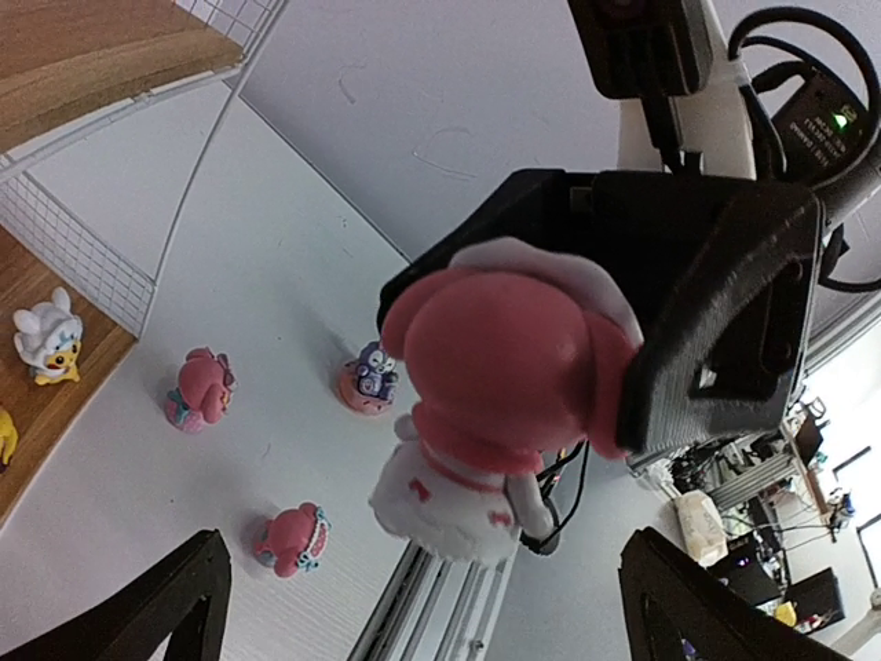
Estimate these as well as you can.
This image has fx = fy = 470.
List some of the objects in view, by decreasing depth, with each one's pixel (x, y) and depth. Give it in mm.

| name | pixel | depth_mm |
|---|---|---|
| pink figurine | [201, 397] | 297 |
| pink figurine | [289, 543] | 273 |
| yellow toy | [48, 338] | 213 |
| pink figurine | [514, 351] | 74 |

